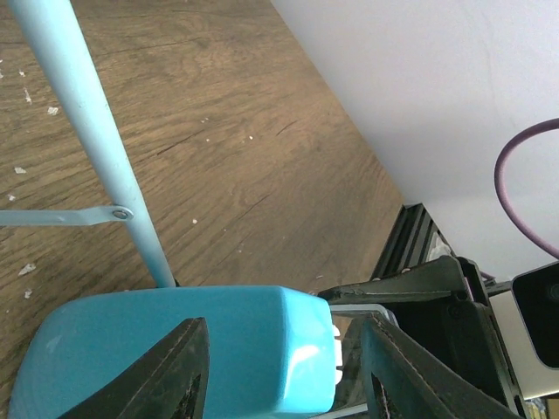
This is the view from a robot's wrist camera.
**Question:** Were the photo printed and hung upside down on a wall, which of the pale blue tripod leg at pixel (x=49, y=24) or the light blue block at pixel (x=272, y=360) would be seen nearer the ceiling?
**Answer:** The light blue block.

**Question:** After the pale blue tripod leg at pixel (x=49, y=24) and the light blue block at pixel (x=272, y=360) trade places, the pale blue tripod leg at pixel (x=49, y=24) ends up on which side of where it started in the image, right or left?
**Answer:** Right.

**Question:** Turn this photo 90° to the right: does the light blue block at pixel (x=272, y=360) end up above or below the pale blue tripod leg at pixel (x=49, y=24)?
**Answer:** Below.

